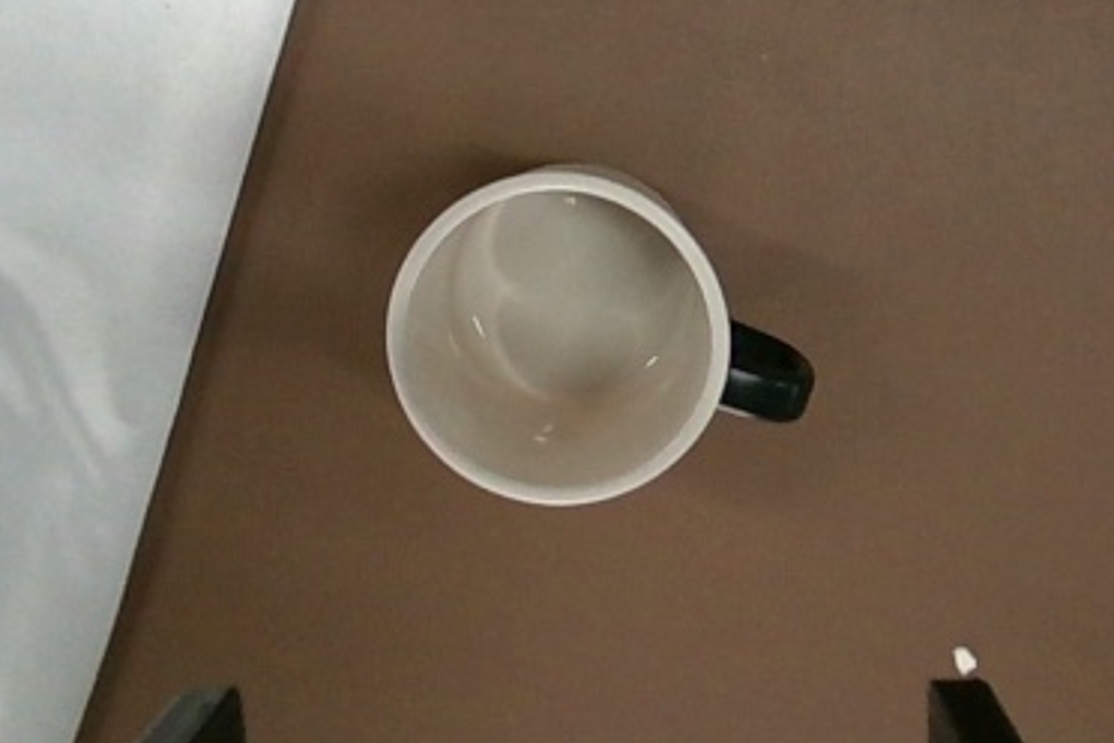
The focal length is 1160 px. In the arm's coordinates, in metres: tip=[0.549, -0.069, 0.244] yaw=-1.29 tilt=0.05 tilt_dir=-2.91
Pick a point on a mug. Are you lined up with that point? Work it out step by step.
Mug: pixel (555, 343)
Spot straight below the gripper: (629, 333)
Offset right in the picture ≈ -0.026 m
Offset up in the picture ≈ -0.003 m
Picture right, in the arm's axes = (cos(yaw), sin(yaw)) = (cos(-1.29), sin(-1.29)) = (0.277, -0.961)
Picture up, in the arm's axes = (-sin(yaw), cos(yaw)) = (0.961, 0.277)
Move = offset right × picture right + offset up × picture up = -0.026 × (0.277, -0.961) + (-0.003) × (0.961, 0.277) = (-0.010, 0.024) m
New position = tip + move = (0.549, -0.069) + (-0.010, 0.024) = (0.539, -0.045) m
Distance to move = √((-0.010)² + 0.024²) = 0.026 m
Lined up (within 0.02 m)? 0.026 ≥ 0.02, so no
